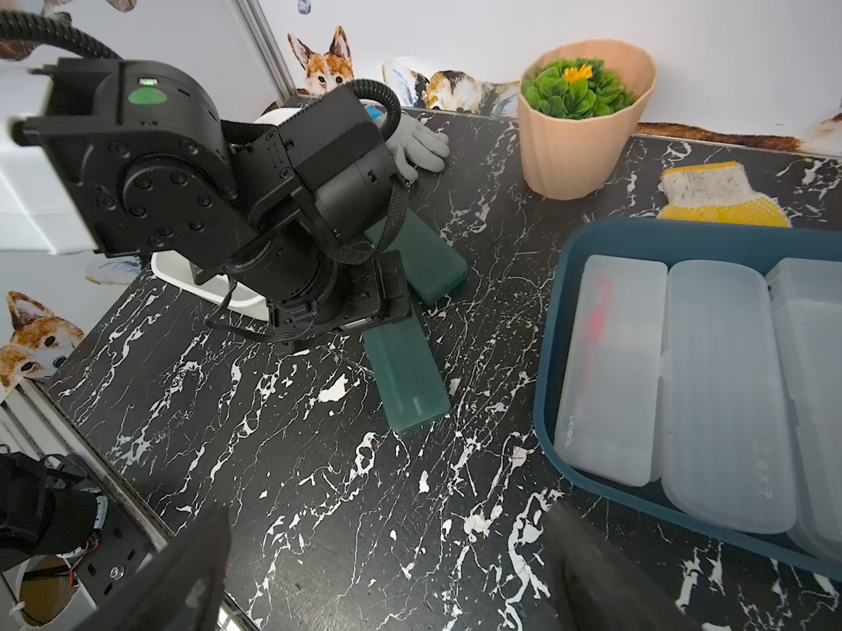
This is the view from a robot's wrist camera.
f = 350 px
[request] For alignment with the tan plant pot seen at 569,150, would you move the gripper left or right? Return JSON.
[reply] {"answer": "right"}
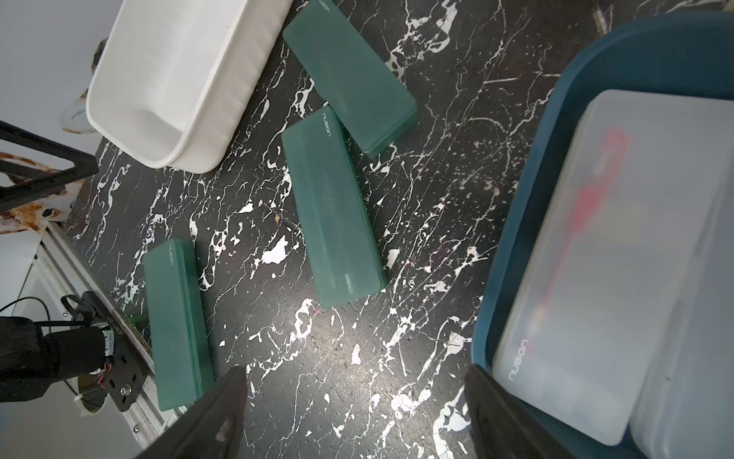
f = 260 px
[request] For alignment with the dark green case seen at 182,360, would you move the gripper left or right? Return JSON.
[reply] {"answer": "left"}
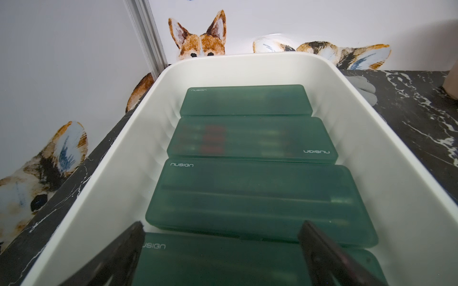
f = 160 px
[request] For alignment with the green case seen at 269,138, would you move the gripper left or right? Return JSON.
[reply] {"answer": "right"}
